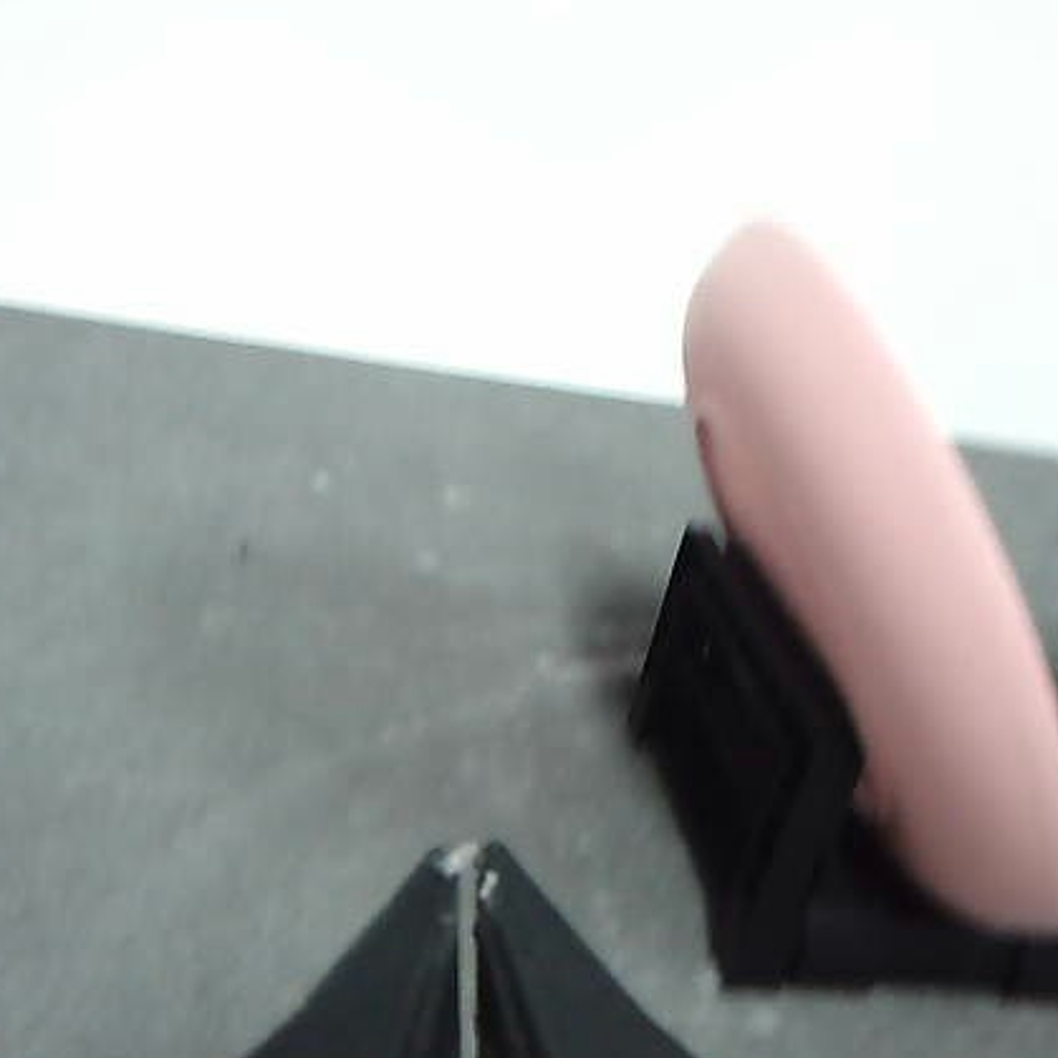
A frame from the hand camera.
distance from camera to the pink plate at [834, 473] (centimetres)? The camera is 24.6 cm from the pink plate at [834, 473].
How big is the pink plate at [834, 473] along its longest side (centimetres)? That's around 18.2 cm.
